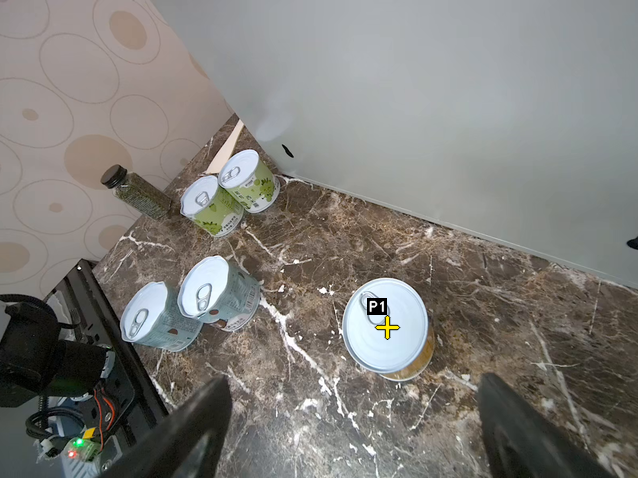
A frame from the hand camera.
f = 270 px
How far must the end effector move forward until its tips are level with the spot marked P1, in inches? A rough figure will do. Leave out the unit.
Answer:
4
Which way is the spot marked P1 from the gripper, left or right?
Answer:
right
